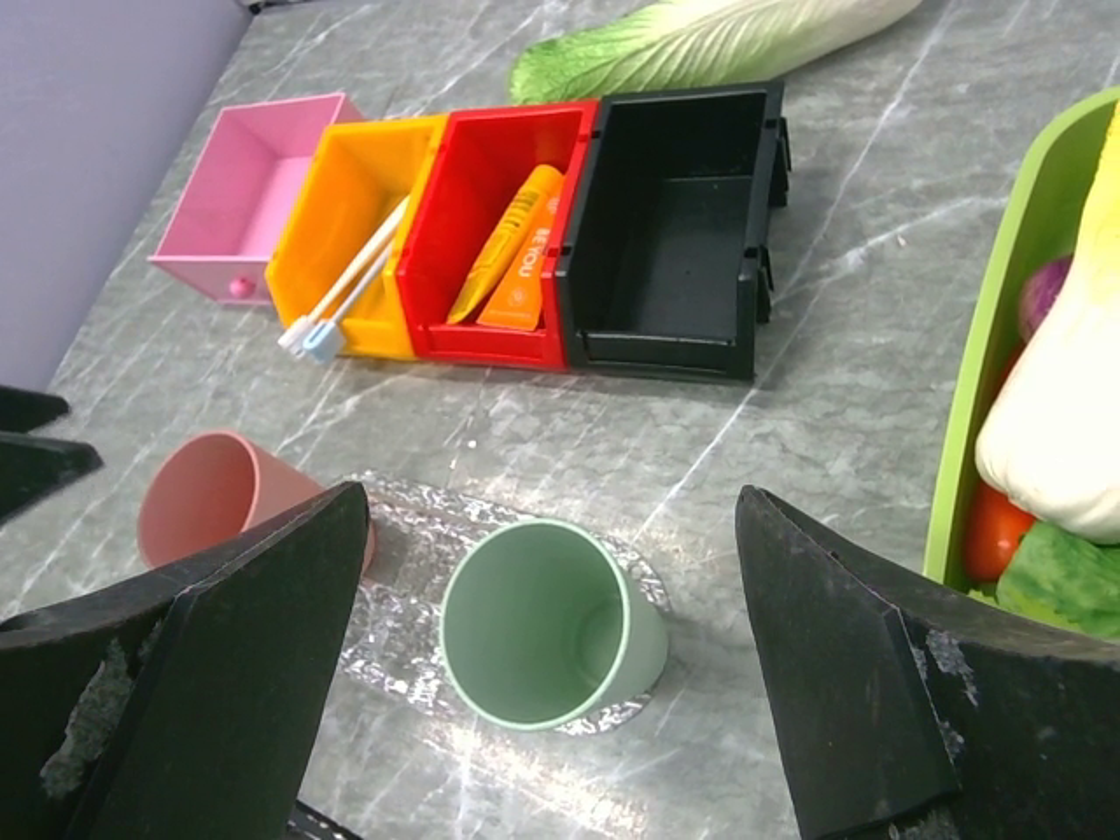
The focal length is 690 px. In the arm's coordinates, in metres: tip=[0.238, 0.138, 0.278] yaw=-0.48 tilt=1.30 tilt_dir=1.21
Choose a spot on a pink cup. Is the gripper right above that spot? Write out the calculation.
Pink cup: at (219, 485)
Spot straight below the gripper: (747, 627)
Error right in the image ~ -0.300 m
Error up in the image ~ 0.084 m
Image right, in the arm's axes = (cos(yaw), sin(yaw)) = (cos(-0.48), sin(-0.48)) = (0.887, -0.462)
Image up, in the arm's axes = (-sin(yaw), cos(yaw)) = (0.462, 0.887)
Move = error right * image right + error up * image up = -0.300 * (0.887, -0.462) + 0.084 * (0.462, 0.887) = (-0.227, 0.213) m
Target = tip + move = (0.238, 0.138) + (-0.227, 0.213) = (0.011, 0.351) m
Distance to move = sqrt((-0.227)**2 + 0.213**2) = 0.311 m
Lined up (within 0.02 m)? 0.311 >= 0.02, so no
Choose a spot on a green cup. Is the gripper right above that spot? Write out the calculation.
Green cup: at (550, 634)
Spot straight below the gripper: (747, 627)
Error right in the image ~ -0.101 m
Error up in the image ~ -0.004 m
Image right, in the arm's axes = (cos(yaw), sin(yaw)) = (cos(-0.48), sin(-0.48)) = (0.887, -0.462)
Image up, in the arm's axes = (-sin(yaw), cos(yaw)) = (0.462, 0.887)
Move = error right * image right + error up * image up = -0.101 * (0.887, -0.462) + (-0.004) * (0.462, 0.887) = (-0.091, 0.043) m
Target = tip + move = (0.238, 0.138) + (-0.091, 0.043) = (0.147, 0.181) m
Distance to move = sqrt((-0.091)**2 + 0.043**2) = 0.101 m
Lined up (within 0.02 m)? 0.101 >= 0.02, so no
